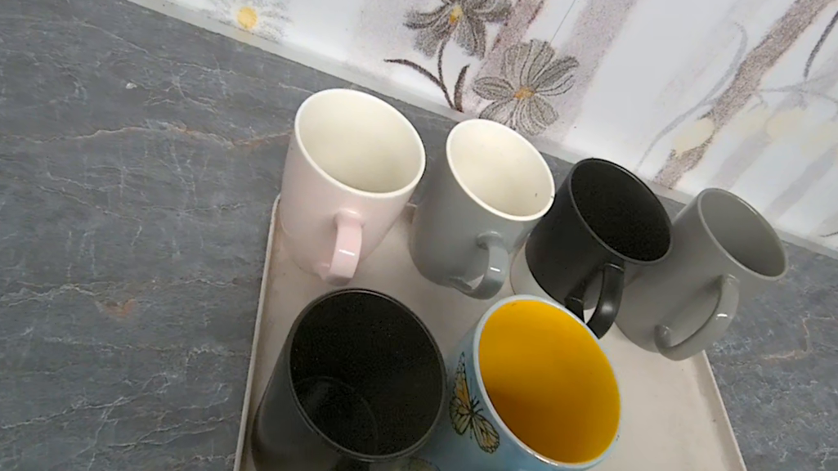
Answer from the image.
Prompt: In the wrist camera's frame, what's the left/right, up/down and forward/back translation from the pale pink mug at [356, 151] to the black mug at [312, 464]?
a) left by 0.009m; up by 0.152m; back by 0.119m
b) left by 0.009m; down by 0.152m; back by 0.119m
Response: b

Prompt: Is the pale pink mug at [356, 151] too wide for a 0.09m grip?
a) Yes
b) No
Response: b

